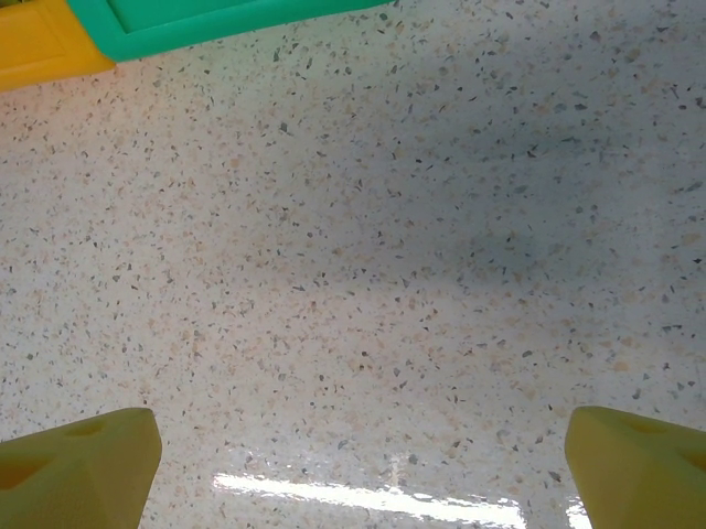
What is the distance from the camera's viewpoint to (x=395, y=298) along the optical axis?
169 millimetres

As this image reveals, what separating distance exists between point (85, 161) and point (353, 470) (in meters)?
0.196

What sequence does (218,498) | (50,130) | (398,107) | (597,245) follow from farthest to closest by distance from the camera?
1. (50,130)
2. (218,498)
3. (398,107)
4. (597,245)

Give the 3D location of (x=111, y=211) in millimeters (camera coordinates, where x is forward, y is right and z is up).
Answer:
(210, -119, 28)

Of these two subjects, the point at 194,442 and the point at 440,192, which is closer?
the point at 440,192

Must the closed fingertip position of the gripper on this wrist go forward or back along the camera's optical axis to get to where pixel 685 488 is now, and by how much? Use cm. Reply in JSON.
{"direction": "back", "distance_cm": 3.2}

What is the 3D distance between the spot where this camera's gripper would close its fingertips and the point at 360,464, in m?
0.090

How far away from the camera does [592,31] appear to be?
5.85 inches

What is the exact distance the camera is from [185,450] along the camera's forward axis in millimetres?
196

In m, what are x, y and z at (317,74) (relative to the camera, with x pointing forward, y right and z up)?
(0.179, -0.016, 0.081)

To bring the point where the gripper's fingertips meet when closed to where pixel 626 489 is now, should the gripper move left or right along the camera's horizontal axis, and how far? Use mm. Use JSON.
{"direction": "right", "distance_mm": 46}

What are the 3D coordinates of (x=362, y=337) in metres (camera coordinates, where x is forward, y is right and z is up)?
(0.172, 0.003, -0.027)

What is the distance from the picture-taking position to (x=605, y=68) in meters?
0.147

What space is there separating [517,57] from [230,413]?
185 millimetres

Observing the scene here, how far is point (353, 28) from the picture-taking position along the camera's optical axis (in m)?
0.174

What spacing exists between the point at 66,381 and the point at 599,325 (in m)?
0.245

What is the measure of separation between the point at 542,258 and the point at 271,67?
0.136 meters

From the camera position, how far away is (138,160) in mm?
206

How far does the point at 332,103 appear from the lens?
6.96 inches

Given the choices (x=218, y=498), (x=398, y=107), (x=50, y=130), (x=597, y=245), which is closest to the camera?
(x=597, y=245)

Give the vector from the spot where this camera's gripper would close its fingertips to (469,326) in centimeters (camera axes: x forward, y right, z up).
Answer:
(6.7, 4.1, 1.3)

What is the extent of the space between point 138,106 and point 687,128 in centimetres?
22.5

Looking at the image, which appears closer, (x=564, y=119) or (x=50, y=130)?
(x=564, y=119)

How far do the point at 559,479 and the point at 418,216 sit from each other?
107mm

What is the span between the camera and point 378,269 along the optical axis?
17.1cm

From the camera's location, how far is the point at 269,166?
18.5cm
